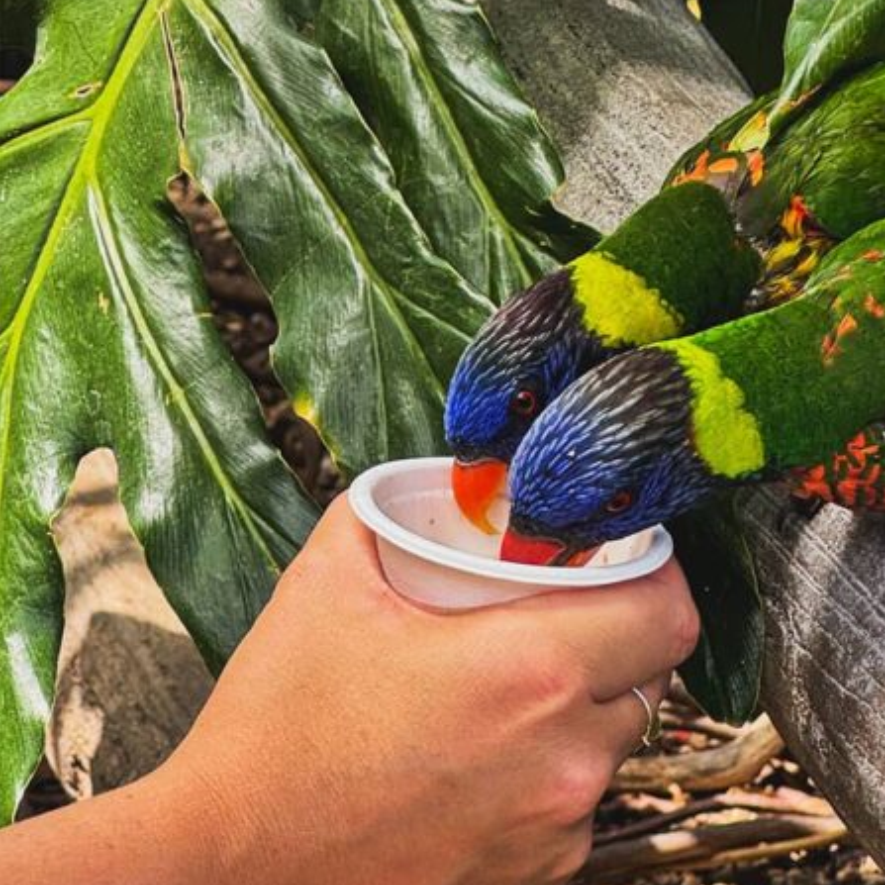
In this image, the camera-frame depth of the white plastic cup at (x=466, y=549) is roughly 711 mm.
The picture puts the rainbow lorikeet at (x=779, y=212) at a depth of 748 mm.
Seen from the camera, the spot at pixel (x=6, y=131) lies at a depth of 743 mm.
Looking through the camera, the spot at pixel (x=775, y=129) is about 760 mm away.
